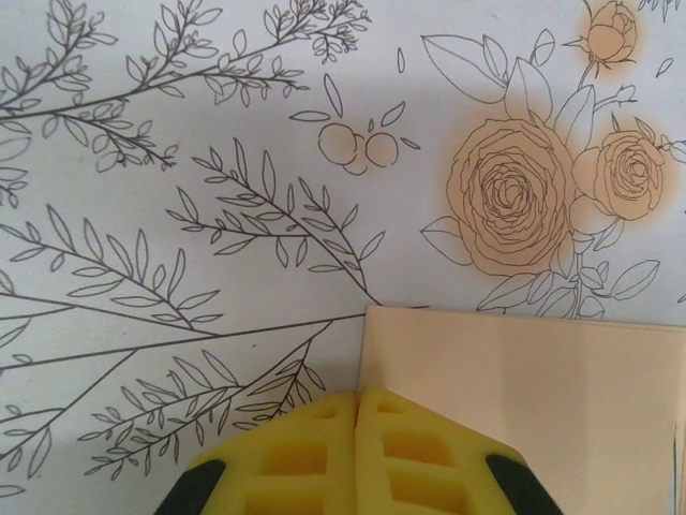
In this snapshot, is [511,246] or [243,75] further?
[511,246]

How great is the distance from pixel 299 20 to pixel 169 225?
5.2 centimetres

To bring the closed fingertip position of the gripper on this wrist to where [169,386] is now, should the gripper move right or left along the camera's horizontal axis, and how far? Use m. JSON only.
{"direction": "left", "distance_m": 0.038}

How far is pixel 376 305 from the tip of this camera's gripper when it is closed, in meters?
0.02

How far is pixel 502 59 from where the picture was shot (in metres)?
0.11

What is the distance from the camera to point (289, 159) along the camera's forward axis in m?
0.09

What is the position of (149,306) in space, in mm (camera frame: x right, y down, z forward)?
(-39, 10, 83)

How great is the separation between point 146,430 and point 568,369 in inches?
4.10

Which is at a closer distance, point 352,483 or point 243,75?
point 352,483

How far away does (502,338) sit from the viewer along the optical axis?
106mm

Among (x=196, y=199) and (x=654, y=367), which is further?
(x=654, y=367)

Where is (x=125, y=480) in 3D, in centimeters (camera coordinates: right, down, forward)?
(-4.4, 4.4, 8.2)

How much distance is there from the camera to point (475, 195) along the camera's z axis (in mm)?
105

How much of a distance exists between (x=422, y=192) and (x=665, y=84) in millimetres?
88

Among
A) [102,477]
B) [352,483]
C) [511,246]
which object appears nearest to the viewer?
[352,483]

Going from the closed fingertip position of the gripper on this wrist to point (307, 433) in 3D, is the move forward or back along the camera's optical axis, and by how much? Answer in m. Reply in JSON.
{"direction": "back", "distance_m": 0.022}

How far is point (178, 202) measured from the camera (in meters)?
0.08

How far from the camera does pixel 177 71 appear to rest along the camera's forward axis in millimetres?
83

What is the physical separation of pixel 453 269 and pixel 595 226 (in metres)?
0.05

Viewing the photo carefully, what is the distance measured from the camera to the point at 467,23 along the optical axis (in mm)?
103

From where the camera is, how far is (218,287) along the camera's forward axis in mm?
86

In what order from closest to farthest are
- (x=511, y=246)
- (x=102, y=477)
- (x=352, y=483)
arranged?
1. (x=352, y=483)
2. (x=102, y=477)
3. (x=511, y=246)

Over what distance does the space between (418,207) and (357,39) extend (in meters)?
0.04

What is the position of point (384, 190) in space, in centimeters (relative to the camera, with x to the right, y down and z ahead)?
(0.9, -1.6, 9.7)

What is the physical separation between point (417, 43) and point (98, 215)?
0.263 feet

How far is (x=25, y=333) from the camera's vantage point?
7.6 centimetres

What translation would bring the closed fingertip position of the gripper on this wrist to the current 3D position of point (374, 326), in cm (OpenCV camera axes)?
(0.5, -1.9, 0.3)
